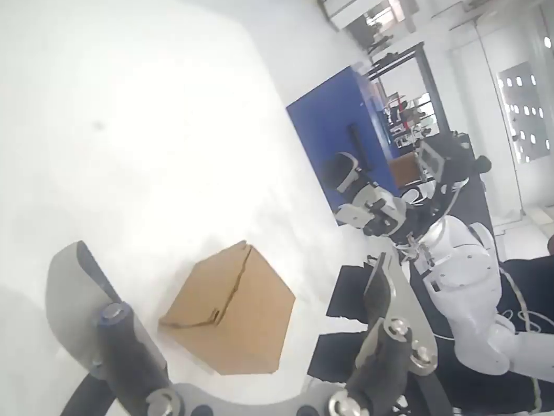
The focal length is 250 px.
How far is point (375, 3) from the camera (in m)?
4.529
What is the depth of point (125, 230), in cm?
22.6
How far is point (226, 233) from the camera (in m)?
0.330
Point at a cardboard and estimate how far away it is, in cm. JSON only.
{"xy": [228, 313], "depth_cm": 18.6}
